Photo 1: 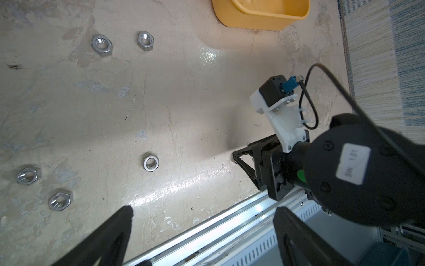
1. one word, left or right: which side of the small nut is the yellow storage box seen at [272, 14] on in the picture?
Right.
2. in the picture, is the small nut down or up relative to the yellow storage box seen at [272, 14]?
Down.
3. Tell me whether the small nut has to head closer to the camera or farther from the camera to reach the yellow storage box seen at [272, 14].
Farther.
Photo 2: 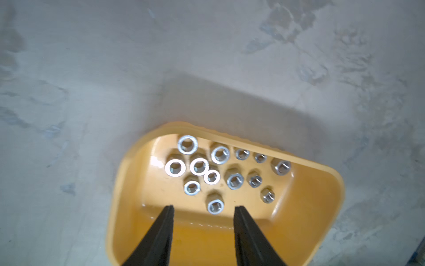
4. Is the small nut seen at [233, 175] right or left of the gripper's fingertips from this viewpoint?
Right.
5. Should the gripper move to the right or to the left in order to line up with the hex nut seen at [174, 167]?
Left.
